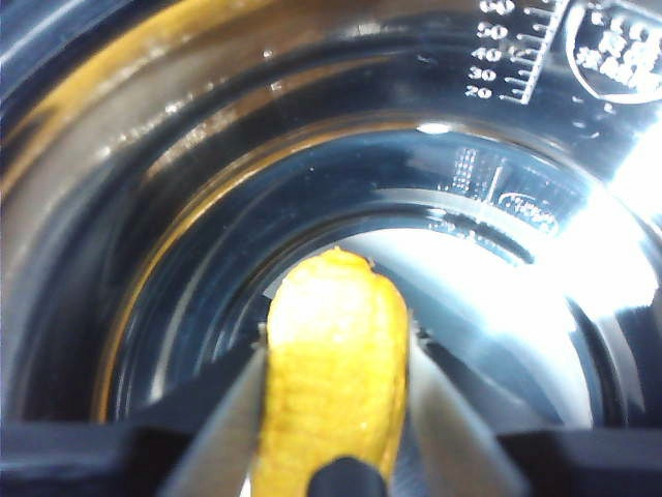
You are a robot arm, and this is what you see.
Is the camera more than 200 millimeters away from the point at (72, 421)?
no
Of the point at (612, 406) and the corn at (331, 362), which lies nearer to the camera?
the corn at (331, 362)
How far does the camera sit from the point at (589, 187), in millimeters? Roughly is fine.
roughly 147 millimeters
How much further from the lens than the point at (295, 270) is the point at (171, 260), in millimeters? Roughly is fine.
roughly 24 millimeters
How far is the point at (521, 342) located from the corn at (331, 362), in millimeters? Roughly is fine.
roughly 88 millimeters
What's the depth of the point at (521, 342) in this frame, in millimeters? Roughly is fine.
roughly 169 millimeters
